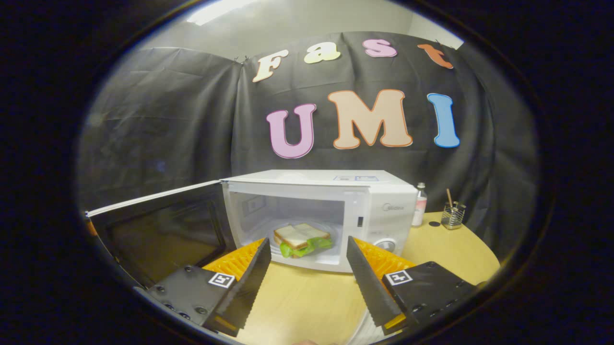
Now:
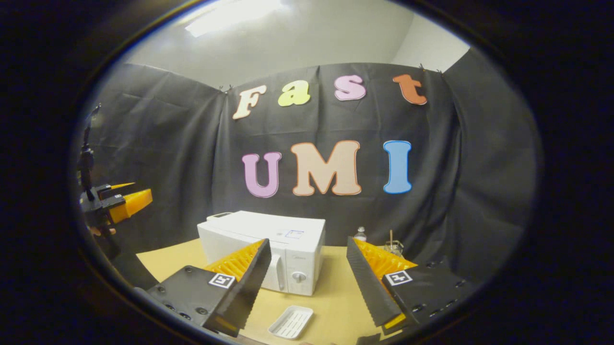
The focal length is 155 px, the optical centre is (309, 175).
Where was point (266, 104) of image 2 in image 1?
[291, 64]
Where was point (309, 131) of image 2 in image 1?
[345, 81]
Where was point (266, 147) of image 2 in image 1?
[295, 101]
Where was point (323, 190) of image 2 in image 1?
[370, 142]
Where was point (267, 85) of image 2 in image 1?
[289, 49]
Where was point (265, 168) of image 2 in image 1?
[296, 124]
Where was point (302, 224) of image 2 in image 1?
[364, 173]
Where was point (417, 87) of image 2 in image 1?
[441, 55]
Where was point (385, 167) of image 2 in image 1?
[433, 118]
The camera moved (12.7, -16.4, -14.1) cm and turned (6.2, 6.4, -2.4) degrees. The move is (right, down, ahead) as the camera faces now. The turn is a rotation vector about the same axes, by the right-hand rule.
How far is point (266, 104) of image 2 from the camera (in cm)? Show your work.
In image 1: (291, 64)
Lens distortion: too large to triangulate
Depth by eye ≈ 91.7 cm
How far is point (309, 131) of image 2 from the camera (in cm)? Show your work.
In image 1: (345, 81)
Lens distortion: too large to triangulate
Depth by eye ≈ 82.3 cm
